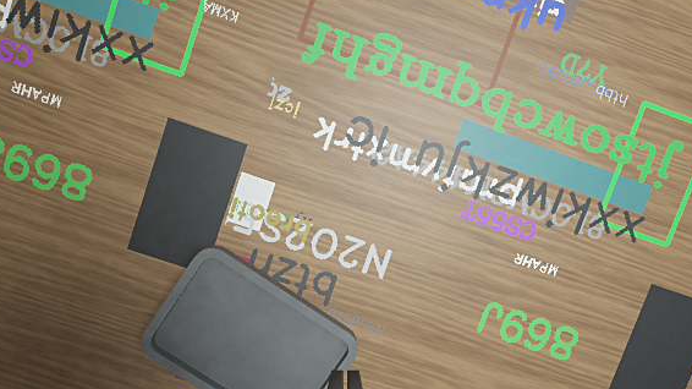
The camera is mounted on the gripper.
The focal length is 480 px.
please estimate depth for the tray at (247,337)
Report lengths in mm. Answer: 370 mm.
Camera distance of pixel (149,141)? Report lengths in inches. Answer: 14.0 in.
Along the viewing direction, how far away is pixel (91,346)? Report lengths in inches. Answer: 14.6 in.
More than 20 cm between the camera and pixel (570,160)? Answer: Yes.
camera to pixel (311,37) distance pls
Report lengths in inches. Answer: 13.8 in.
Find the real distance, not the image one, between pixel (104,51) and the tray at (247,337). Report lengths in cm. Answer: 23.5 cm.
